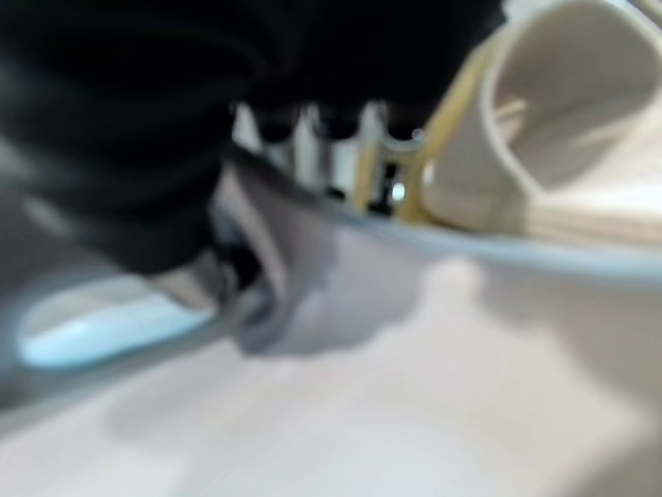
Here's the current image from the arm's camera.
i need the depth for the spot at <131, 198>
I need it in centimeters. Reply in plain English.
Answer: Depth: 6.5 cm.
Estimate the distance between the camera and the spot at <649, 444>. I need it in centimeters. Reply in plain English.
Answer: Somewhere near 8.4 cm.
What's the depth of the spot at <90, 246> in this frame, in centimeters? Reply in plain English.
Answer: I'd estimate 7.6 cm.
